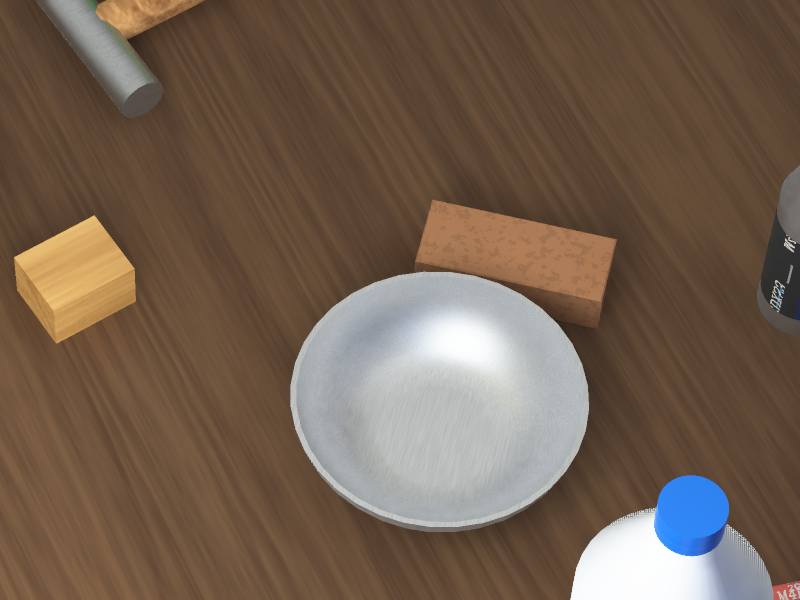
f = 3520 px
the box @ (521, 258)–the block @ (75, 279) distance: 0.8 ft
the box @ (521, 258) distance to camera: 6.1 ft
the point at (421, 438) depth value: 6.0 ft
viewer distance to the bowl @ (439, 401): 6.1 ft
